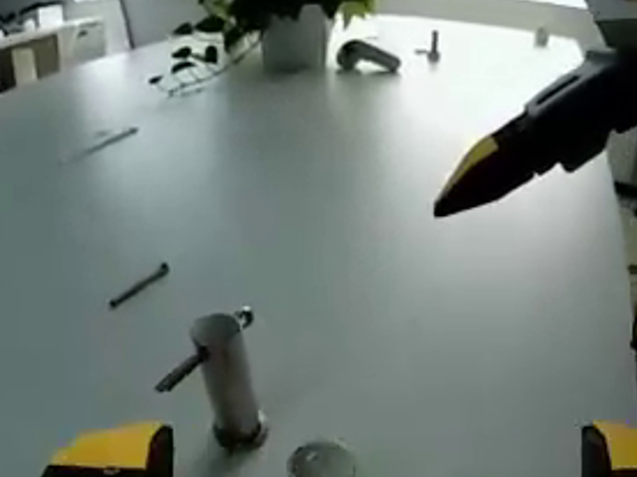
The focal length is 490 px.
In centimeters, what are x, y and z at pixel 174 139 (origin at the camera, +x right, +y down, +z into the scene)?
(-17.6, -11.8, 56.8)

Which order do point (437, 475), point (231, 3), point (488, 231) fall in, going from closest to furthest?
point (437, 475) < point (488, 231) < point (231, 3)

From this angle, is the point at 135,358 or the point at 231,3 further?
the point at 231,3

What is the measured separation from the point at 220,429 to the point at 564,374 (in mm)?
180

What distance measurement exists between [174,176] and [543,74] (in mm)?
829

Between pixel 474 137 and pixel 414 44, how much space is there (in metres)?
0.733

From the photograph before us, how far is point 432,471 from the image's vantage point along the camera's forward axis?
0.636 ft

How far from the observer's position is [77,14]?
354.1 centimetres

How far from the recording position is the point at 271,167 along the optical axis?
0.483 m

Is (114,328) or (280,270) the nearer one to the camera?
(114,328)

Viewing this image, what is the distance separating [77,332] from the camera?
0.890 feet

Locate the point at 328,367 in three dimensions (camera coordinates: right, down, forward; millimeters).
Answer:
(5, 68, 252)

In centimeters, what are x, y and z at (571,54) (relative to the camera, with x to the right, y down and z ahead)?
(74.9, -55.4, 125.3)

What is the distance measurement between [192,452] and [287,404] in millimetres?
53

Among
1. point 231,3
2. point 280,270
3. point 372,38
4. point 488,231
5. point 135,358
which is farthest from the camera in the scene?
point 372,38

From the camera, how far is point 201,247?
0.355m

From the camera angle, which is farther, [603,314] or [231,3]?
[231,3]

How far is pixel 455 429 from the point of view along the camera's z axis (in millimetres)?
213

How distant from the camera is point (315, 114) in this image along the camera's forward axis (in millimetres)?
640

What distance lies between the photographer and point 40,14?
296.2 centimetres

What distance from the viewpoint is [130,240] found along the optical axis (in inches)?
14.32

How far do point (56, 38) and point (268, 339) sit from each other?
3142 mm

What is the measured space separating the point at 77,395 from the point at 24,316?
0.090 meters
